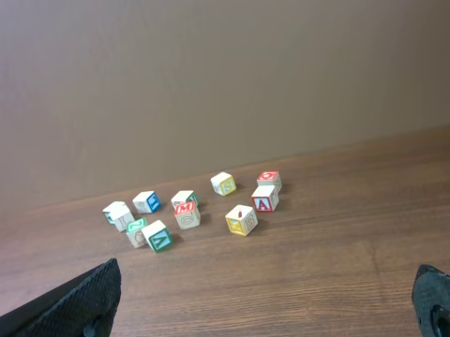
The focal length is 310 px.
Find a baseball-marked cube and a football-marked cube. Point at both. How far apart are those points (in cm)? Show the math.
Baseball-marked cube: at (145, 201), depth ≈ 54.7 cm
Football-marked cube: at (158, 238), depth ≈ 44.2 cm
Difference in the image plane ≈ 7.4 cm
Depth difference = 54.7 − 44.2 = 10.5 cm
Distance = √(difference in the image plane² + depth difference²) = √(7.4² + 10.5²) = 12.8 cm
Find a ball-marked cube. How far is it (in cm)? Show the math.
Position in the image: (264, 197)
Opposite edges: (264, 185), (264, 211)
Size in pixels = 211 − 185 = 26 px
True size ≈ 3.9 cm
Depth = focal length × true size / size in pixels = 310 × 3.9 / 26 = 46.5 cm
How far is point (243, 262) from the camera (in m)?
0.380
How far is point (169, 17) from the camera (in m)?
0.532
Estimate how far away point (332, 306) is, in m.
0.294
